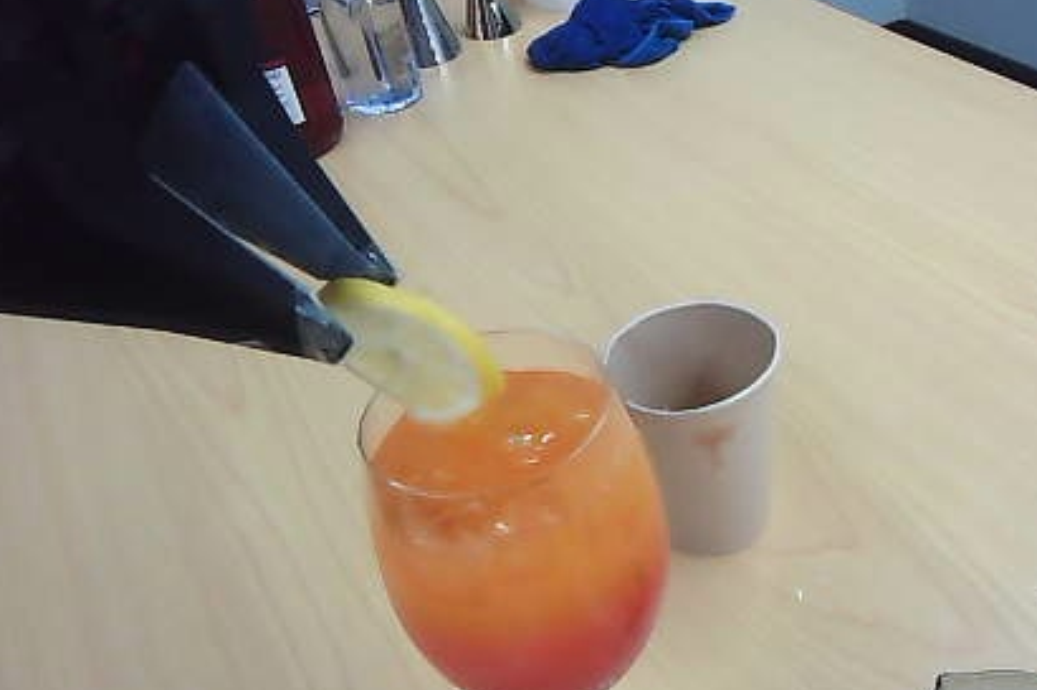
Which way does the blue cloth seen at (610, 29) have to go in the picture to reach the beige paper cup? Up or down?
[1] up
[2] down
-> 2
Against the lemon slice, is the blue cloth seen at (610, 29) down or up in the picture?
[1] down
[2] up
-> 2
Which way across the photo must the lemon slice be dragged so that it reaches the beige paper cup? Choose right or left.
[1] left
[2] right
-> 2
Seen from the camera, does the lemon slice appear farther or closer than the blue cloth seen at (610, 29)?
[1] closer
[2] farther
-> 1
